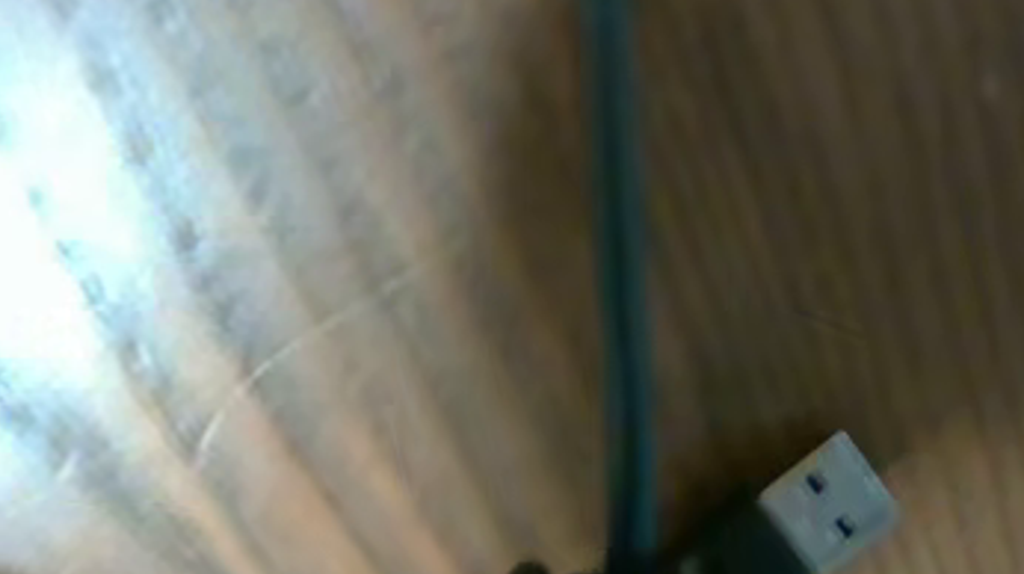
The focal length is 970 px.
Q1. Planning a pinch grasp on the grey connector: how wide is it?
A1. about 13 mm

